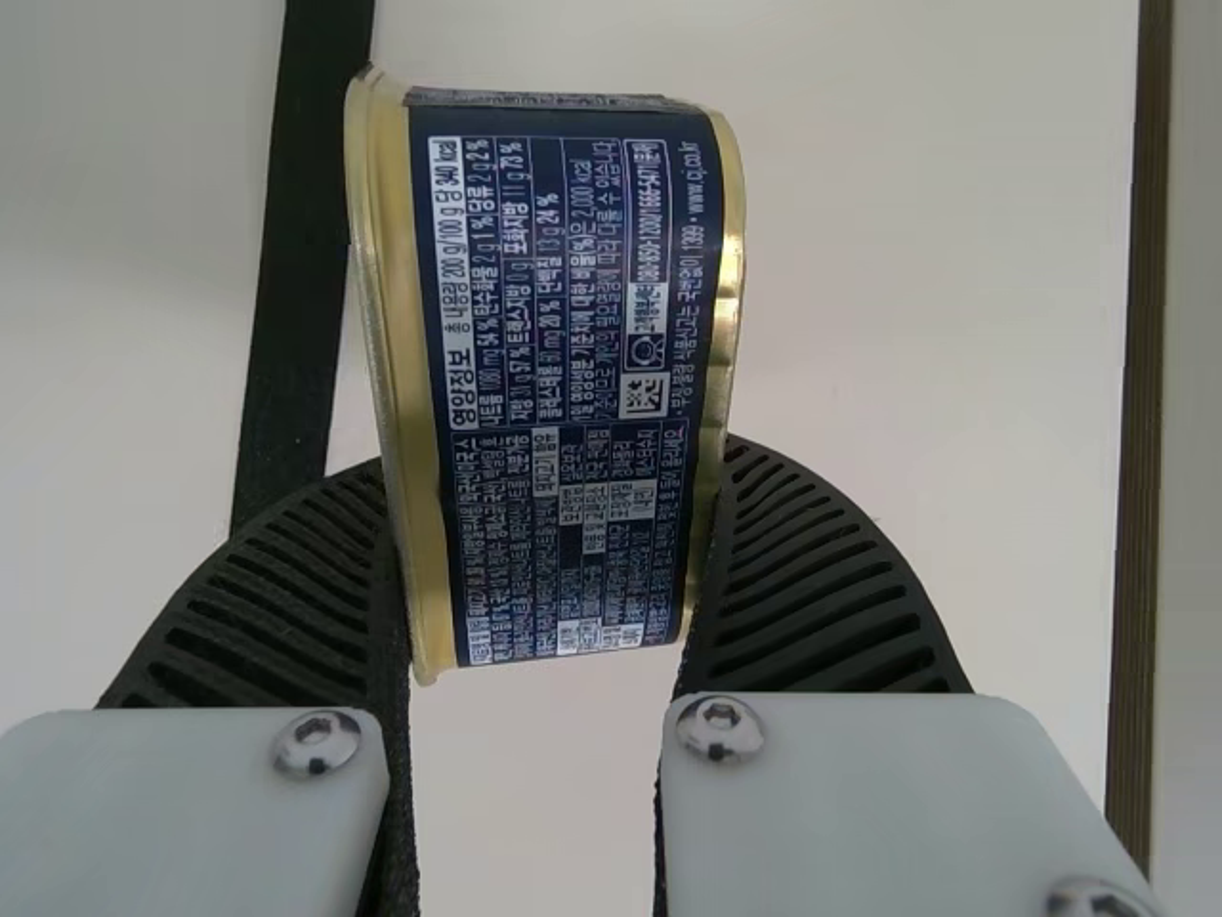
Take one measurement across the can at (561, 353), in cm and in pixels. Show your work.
Real size ≈ 4.4 cm
Opposite edges: (374, 379), (737, 329)
Apparent size = √((737 - 374)² + (379 - 329)²) = 366 px
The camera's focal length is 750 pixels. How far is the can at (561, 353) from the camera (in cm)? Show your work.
Depth = focal length × real size / apparent size = 750 × 4.4 / 366 = 9.0 cm
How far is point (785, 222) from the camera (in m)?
0.26
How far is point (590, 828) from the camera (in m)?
0.24
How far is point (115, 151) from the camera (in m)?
0.21
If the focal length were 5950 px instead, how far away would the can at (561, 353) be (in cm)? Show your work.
Depth = focal length × real size / apparent size = 5950 × 4.4 / 366 = 71.5 cm
